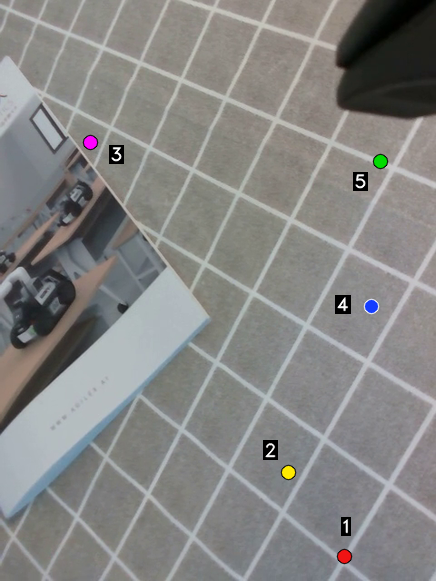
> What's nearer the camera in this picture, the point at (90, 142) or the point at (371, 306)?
It's the point at (371, 306).
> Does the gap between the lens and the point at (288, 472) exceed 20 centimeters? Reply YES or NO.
YES
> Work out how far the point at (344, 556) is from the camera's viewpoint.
About 29.0 centimeters from the camera.
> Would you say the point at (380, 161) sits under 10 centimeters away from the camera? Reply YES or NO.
NO
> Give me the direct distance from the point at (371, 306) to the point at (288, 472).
I get 10.3 centimeters.
